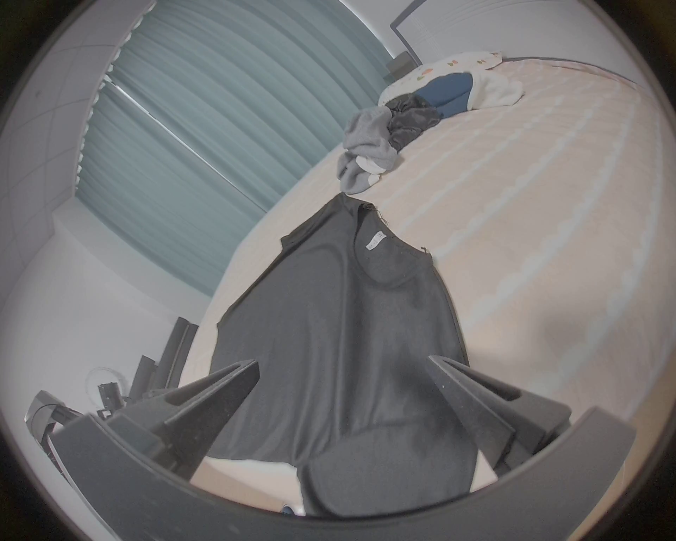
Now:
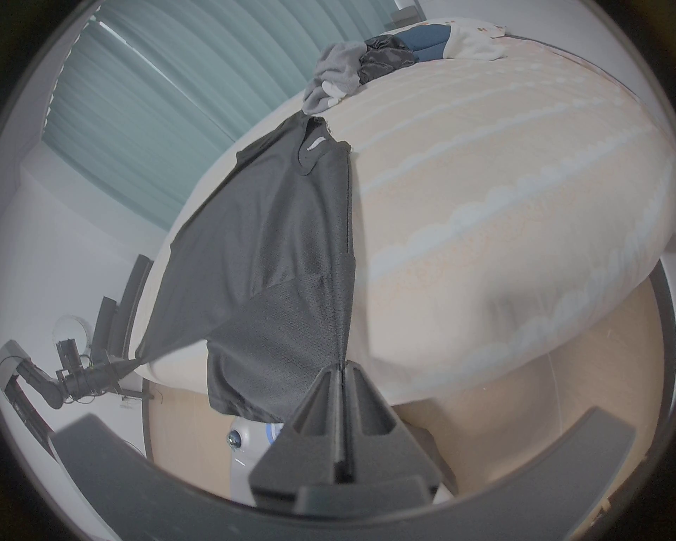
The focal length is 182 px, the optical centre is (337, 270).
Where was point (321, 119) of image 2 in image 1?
[370, 206]
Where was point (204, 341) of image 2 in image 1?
[286, 466]
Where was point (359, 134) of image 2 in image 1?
[429, 234]
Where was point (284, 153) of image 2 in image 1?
[339, 248]
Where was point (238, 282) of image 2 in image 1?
[325, 416]
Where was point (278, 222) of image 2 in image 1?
[366, 356]
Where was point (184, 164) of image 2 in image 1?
[219, 233]
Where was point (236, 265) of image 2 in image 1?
[316, 393]
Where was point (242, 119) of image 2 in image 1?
[270, 189]
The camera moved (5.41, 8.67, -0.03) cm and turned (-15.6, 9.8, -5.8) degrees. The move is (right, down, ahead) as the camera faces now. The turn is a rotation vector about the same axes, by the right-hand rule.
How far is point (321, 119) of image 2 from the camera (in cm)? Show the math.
Match in image 1: (370, 206)
Lens distortion: too large to triangulate
Depth by eye ≈ 27.3 cm
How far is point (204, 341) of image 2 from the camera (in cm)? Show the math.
Match in image 1: (286, 466)
Lens distortion: too large to triangulate
Depth by eye ≈ 18.3 cm
